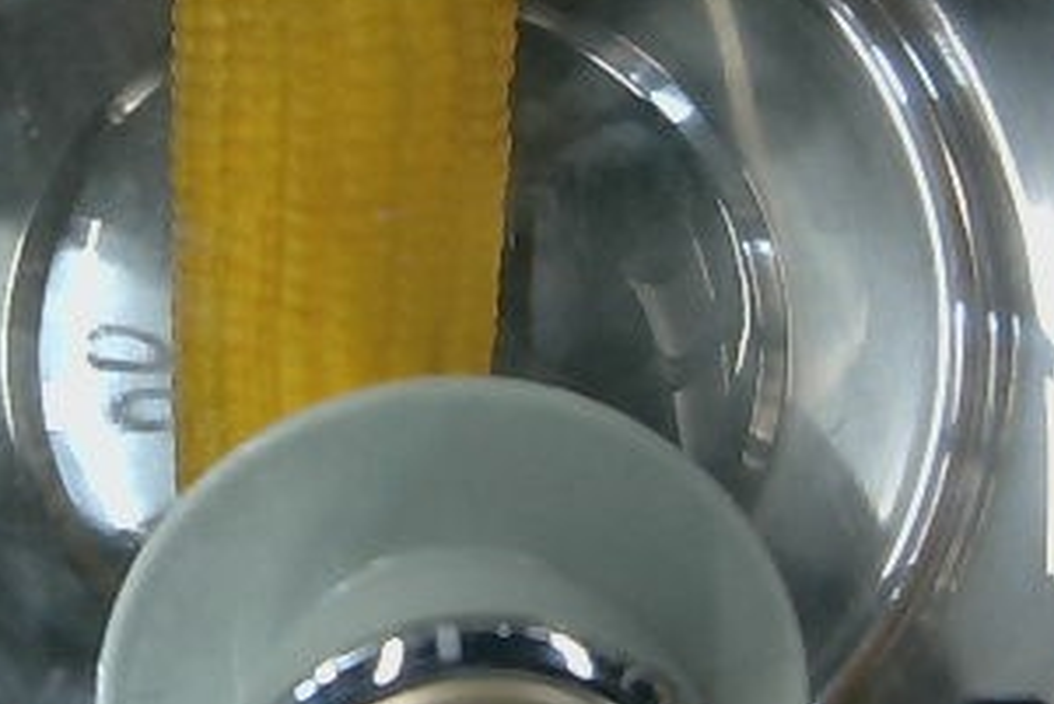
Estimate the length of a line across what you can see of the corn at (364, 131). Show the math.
True size ≈ 4.8 cm
Edges: (173, 131), (505, 131)
Size in pixels = 505 - 173 = 332 px
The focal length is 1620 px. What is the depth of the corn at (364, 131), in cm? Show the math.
Depth = focal length * true size / size in pixels = 1620 * 4.8 / 332 = 23.4 cm
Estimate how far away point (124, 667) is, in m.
0.157
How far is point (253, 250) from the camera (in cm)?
22.8
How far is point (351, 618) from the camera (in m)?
0.137
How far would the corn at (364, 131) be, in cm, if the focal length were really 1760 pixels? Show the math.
Depth = focal length * true size / size in pixels = 1760 * 4.8 / 332 = 25.4 cm
